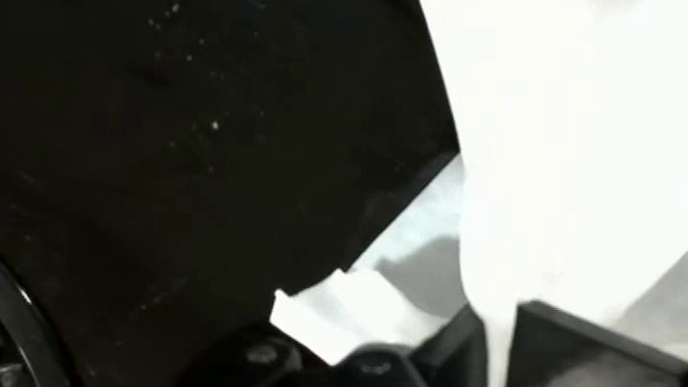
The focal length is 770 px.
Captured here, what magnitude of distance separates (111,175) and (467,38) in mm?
120

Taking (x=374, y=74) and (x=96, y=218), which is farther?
(x=96, y=218)

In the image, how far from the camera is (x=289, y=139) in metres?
0.217

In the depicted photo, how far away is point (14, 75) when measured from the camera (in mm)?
240

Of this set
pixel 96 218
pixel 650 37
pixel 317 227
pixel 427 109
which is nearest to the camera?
pixel 650 37

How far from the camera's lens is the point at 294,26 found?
20.5cm

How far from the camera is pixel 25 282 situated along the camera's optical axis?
0.876 ft

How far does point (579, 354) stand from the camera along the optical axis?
0.449ft

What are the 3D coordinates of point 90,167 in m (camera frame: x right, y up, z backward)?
(-0.078, 0.008, -0.242)

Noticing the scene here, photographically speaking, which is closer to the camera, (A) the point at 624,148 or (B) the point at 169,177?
(A) the point at 624,148

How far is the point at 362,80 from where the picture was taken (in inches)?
8.04

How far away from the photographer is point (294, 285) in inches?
9.13

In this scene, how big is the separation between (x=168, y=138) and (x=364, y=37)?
6.8 centimetres

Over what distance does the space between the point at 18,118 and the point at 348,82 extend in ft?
0.356

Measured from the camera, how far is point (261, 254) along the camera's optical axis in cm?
23.2

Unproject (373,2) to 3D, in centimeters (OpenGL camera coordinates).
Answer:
(0.7, 4.7, -19.7)

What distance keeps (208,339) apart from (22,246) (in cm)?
7.1

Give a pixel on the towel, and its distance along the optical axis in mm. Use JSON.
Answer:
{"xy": [614, 108], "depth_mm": 170}
